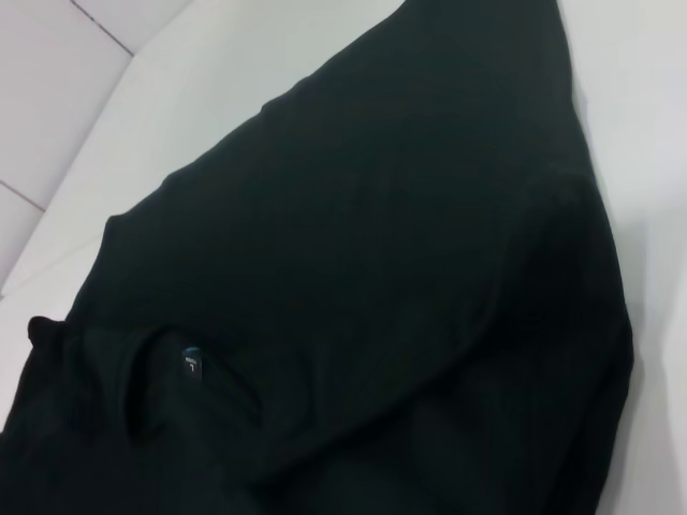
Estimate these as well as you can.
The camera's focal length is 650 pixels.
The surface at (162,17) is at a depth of 1224 millimeters.
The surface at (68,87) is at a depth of 1158 millimeters.
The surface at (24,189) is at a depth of 1051 millimeters.
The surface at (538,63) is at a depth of 377 millimeters.
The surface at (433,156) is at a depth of 383 millimeters.
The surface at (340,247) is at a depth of 387 millimeters.
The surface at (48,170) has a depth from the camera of 1091 millimeters.
